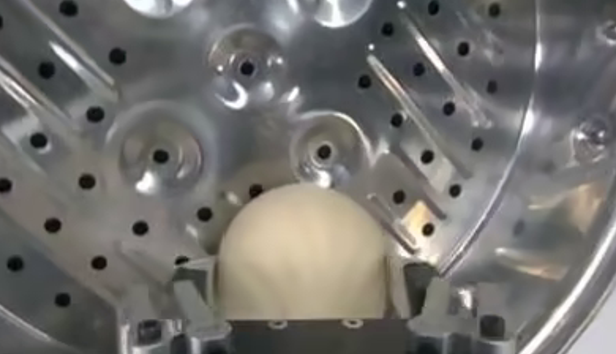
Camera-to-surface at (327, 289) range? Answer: Roughly 21.0 centimetres.
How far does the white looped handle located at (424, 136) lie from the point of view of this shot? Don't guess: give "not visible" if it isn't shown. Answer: not visible
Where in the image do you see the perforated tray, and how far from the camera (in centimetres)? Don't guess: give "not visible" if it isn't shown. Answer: (244, 59), 21.3 centimetres
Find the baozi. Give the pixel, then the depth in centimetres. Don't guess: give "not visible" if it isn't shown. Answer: (304, 247), 21.4 centimetres
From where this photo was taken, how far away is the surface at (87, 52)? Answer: Approximately 19.3 centimetres.
